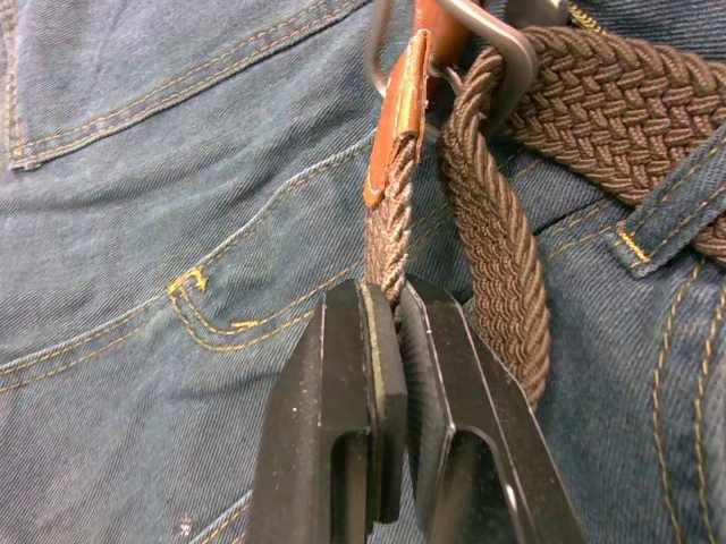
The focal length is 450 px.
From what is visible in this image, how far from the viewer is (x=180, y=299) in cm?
14.4

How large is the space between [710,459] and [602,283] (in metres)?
0.036

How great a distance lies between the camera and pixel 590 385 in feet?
0.300

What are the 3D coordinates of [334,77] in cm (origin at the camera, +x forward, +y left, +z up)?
(13.2, 0.8, 5.7)

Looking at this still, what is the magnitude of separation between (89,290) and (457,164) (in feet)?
0.463

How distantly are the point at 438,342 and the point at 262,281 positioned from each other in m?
0.077

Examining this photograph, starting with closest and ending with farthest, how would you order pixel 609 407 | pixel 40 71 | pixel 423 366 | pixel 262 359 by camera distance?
pixel 423 366, pixel 609 407, pixel 262 359, pixel 40 71

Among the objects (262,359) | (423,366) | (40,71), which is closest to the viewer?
(423,366)

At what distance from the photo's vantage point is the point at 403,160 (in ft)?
0.278

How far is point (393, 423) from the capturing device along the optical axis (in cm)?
6.3

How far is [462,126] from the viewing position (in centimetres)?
9.2

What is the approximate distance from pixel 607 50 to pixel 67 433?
19.9 cm

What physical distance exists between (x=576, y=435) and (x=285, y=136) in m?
0.111

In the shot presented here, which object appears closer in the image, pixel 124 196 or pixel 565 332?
pixel 565 332

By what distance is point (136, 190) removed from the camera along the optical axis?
16.2 centimetres

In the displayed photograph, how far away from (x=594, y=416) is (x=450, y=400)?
0.048 metres

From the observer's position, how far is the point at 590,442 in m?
0.090

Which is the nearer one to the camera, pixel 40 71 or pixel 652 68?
pixel 652 68

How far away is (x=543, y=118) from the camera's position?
0.099 m

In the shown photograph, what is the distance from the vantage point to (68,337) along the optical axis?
0.163 metres

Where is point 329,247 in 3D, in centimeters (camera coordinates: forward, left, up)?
(12.5, 0.9, 0.6)

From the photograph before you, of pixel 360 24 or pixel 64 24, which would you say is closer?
pixel 360 24

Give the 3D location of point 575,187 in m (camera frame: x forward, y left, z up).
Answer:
(0.101, -0.049, 0.019)
